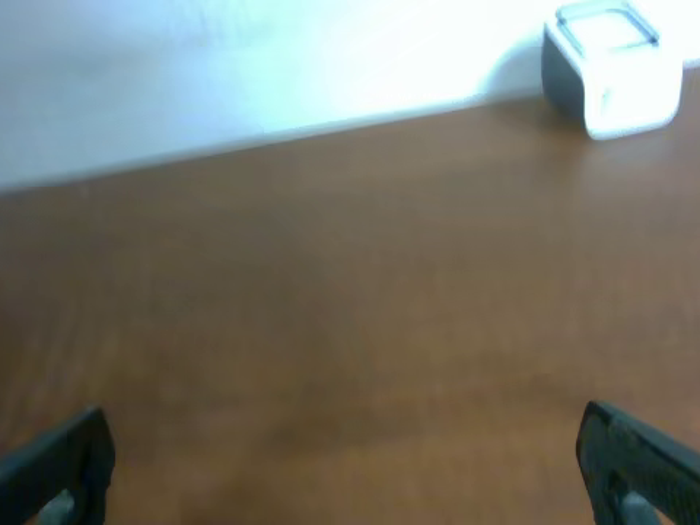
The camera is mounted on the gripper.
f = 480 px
what's the real distance the surface at (506, 499) to the surface at (168, 54)
Report lengths in cm. Best guess: 54.7 cm.
Estimate how far from the lens the surface at (131, 444) is. Report lengths in cm. 26.9 cm.
How far away does the surface at (651, 374) sit from the point where this was shot (cm)? 24.6 cm, roughly.
What is the depth value of the surface at (553, 302) (cm)? Somewhere near 29.6 cm.
